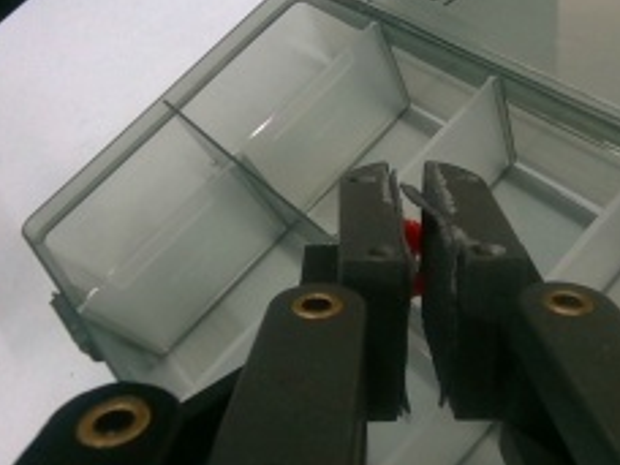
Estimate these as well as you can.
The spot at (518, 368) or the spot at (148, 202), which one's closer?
spot at (518, 368)

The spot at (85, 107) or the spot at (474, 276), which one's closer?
spot at (474, 276)

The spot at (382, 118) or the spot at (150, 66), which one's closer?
spot at (382, 118)

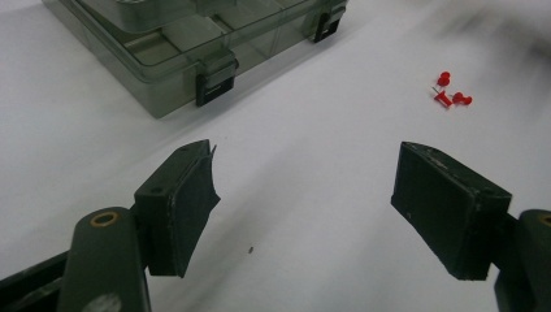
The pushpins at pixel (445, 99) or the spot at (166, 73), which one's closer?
spot at (166, 73)

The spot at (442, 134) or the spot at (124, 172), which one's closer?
spot at (124, 172)

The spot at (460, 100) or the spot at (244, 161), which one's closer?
spot at (244, 161)

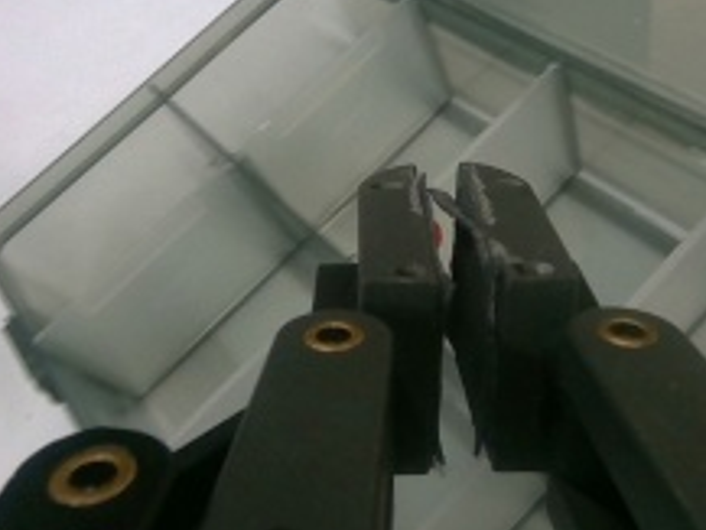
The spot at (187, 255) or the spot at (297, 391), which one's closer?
spot at (297, 391)

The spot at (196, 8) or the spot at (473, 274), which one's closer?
spot at (473, 274)

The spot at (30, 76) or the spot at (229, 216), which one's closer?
spot at (229, 216)

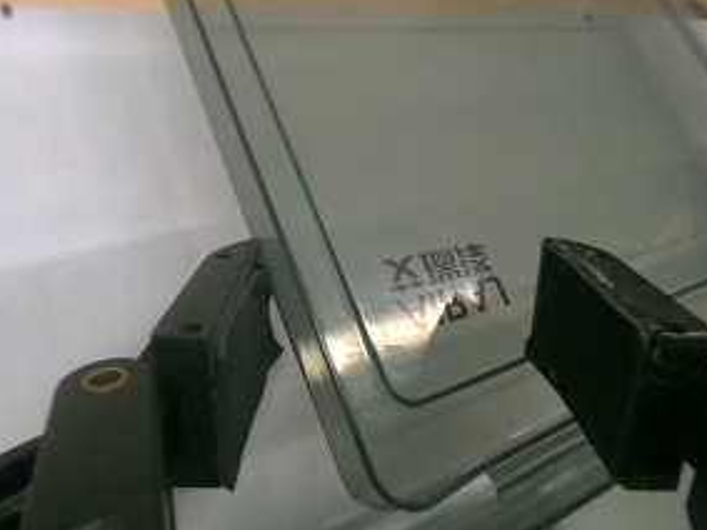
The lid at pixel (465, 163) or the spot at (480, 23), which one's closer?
lid at pixel (465, 163)

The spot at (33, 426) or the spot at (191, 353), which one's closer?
spot at (191, 353)

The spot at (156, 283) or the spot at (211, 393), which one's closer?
spot at (211, 393)

